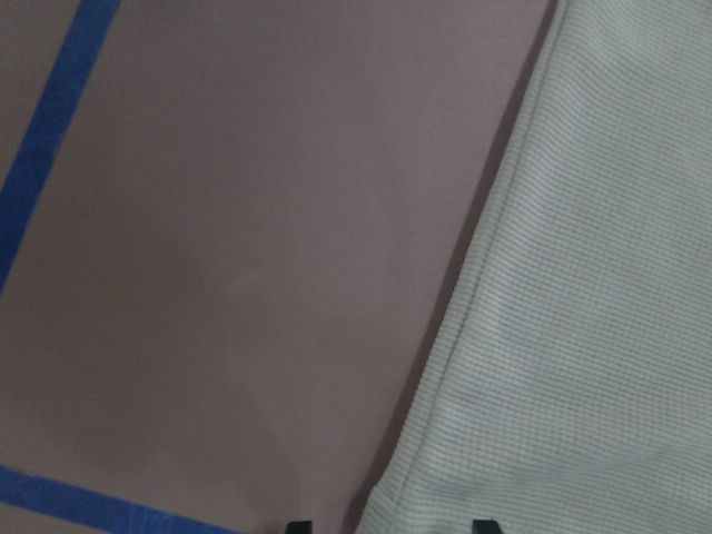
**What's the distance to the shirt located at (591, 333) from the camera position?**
17.8 cm

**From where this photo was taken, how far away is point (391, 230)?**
16.5 cm

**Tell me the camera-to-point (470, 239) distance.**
17.0 cm

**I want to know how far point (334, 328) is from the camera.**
16.4 cm

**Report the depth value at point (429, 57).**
16.7 cm

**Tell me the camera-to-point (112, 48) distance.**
15.3 cm

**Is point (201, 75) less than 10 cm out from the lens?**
nope

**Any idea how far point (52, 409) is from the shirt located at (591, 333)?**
17.3 cm

